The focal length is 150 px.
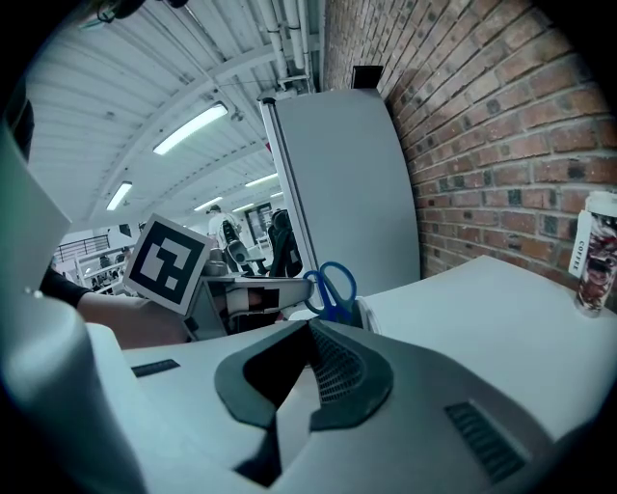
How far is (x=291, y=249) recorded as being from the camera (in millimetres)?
1708

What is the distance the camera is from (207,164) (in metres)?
2.744

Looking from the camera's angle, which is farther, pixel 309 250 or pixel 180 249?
pixel 309 250

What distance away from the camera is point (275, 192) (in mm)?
3627

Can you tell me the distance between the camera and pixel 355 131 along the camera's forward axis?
0.489 metres

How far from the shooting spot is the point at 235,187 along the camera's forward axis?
3553 mm

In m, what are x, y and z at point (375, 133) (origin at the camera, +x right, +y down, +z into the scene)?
(0.274, -0.477, 0.486)

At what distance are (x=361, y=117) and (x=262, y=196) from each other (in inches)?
141.58

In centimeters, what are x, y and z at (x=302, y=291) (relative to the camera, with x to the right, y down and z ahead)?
(-0.9, 5.2, 16.9)

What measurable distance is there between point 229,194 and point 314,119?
393.0 cm

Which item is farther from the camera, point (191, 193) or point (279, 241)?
point (191, 193)

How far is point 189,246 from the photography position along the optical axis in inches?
3.74

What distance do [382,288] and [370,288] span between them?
59mm

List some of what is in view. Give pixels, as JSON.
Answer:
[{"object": "scissors", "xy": [334, 287]}]

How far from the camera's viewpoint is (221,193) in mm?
3516

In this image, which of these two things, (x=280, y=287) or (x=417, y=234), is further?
(x=417, y=234)

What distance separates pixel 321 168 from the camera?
0.527 metres

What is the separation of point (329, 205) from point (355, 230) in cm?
14.6
